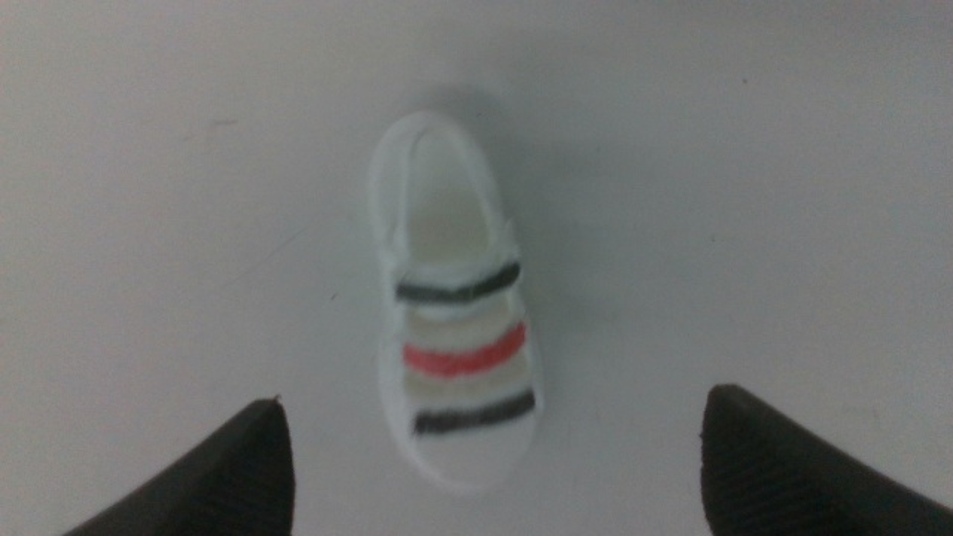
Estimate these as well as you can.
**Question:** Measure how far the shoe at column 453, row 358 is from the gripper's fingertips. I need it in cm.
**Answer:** 12.1 centimeters.

